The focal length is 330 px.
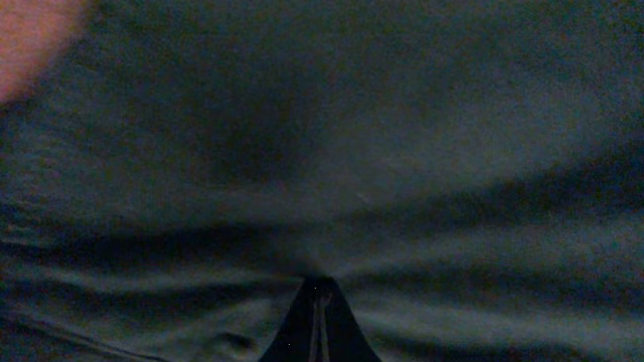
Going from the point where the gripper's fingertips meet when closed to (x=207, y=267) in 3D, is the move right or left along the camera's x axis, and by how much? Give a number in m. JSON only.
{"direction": "left", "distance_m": 0.035}

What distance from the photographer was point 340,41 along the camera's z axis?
0.258ft

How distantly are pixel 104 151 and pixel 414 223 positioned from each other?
0.089m

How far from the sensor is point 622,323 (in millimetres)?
102

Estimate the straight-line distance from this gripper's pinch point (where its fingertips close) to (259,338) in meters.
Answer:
0.030

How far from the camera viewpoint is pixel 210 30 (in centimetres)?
7.8

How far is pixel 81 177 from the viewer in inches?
3.62

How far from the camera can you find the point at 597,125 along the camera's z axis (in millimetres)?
83

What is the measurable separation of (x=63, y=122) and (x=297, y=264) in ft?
0.245

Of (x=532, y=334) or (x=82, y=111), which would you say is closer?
(x=82, y=111)

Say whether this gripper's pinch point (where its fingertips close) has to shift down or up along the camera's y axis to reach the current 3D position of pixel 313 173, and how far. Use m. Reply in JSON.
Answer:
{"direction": "up", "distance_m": 0.036}

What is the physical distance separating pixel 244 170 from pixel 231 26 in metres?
0.036

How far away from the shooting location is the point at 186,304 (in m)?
0.105

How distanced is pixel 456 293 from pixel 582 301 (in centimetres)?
3.9

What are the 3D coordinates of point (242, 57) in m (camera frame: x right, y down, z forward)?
(-0.020, -0.031, 0.080)

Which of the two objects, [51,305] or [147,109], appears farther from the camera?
[51,305]

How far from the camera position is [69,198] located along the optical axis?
9.4 cm

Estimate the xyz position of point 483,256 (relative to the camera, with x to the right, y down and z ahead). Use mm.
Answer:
(48, 23, 98)

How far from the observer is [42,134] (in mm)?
87

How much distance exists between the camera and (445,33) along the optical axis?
3.02 inches

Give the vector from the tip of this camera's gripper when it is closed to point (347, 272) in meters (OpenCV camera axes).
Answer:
(0.008, -0.006, 0.004)

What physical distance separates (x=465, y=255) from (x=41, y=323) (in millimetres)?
139

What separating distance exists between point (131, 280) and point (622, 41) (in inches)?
5.86

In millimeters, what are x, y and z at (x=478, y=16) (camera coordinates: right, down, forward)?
(36, -38, 75)
